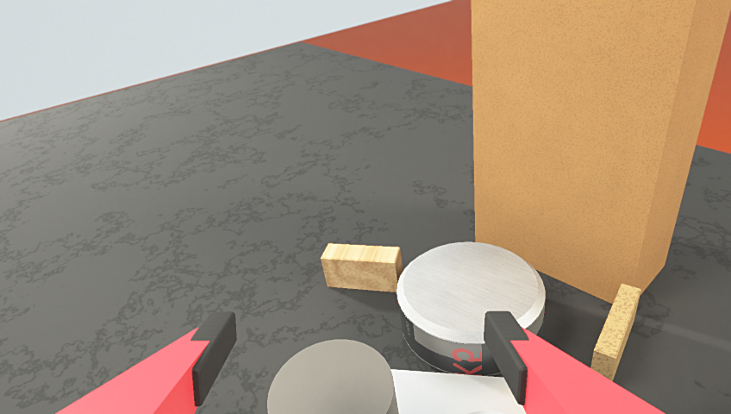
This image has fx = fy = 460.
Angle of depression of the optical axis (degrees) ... 31
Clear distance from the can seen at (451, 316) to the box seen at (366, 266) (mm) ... 12
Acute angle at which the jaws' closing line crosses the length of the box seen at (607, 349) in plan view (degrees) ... 52
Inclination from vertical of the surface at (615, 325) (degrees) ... 90
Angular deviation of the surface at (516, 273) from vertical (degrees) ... 90
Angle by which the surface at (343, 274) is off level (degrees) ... 90
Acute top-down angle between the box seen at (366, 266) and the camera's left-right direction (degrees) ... 15
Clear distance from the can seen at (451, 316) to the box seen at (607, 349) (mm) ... 29
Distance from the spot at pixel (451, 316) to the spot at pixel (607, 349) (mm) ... 77
